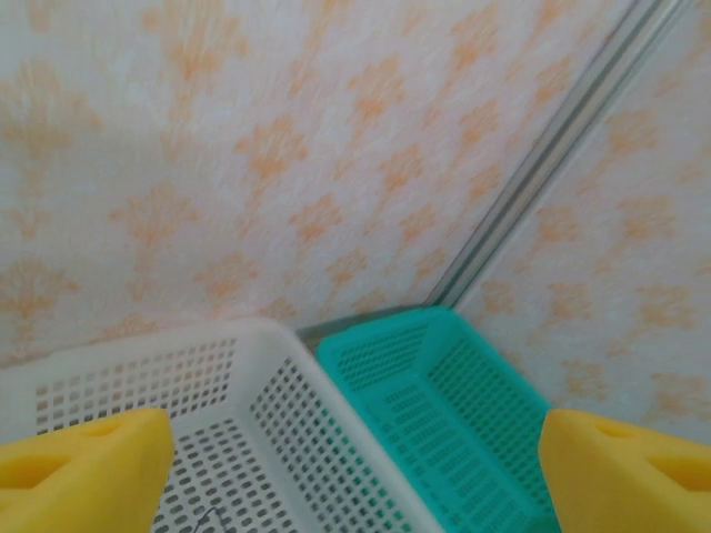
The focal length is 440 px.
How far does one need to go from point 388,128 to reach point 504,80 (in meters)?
0.133

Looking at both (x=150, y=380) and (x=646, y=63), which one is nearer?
(x=150, y=380)

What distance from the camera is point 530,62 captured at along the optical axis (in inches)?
16.14

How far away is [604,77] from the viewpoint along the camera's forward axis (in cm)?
45.7

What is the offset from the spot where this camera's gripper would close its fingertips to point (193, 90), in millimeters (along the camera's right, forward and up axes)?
(-95, 166, 141)

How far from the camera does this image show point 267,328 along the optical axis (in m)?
0.434

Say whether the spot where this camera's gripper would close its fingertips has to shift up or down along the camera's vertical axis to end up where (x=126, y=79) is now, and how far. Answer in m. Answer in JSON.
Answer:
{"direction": "up", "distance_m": 0.137}

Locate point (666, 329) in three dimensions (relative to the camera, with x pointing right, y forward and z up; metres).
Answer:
(0.330, 0.452, -0.064)

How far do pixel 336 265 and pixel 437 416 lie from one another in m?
0.270

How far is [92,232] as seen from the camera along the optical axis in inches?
11.21

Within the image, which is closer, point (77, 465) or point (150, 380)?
point (77, 465)

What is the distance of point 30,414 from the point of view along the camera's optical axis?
30.8 cm

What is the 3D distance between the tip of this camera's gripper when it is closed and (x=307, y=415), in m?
0.337

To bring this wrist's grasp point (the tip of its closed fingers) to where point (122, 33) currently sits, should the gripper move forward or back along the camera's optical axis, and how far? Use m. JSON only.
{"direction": "forward", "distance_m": 0.127}

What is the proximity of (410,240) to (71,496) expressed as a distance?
466mm

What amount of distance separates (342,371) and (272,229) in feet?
0.659

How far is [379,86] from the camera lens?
333mm

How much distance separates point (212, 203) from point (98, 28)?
132 millimetres

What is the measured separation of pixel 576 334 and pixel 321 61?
42.8 centimetres

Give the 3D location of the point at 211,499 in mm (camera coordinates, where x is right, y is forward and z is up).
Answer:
(-121, 379, -203)

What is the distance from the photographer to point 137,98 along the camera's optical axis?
0.245m

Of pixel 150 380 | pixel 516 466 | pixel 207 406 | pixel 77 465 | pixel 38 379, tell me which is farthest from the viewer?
pixel 516 466

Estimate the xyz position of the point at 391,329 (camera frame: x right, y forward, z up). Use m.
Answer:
(0.050, 0.528, -0.074)

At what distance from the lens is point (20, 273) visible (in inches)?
10.86

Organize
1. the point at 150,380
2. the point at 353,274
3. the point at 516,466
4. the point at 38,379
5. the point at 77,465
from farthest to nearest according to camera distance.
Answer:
the point at 516,466 > the point at 353,274 > the point at 150,380 > the point at 38,379 > the point at 77,465

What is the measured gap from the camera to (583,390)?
51.5cm

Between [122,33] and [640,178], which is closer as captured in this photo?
[122,33]
